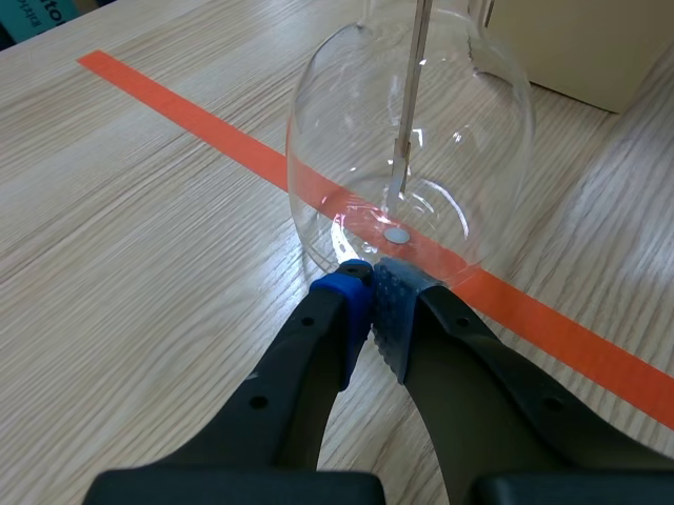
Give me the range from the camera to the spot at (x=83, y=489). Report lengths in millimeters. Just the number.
144

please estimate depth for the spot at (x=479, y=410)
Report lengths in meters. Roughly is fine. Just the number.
0.09

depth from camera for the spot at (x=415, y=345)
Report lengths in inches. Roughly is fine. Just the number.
5

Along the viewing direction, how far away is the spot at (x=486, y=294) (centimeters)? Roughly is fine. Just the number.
18

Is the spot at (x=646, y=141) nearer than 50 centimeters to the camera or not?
yes

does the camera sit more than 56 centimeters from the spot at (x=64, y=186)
no

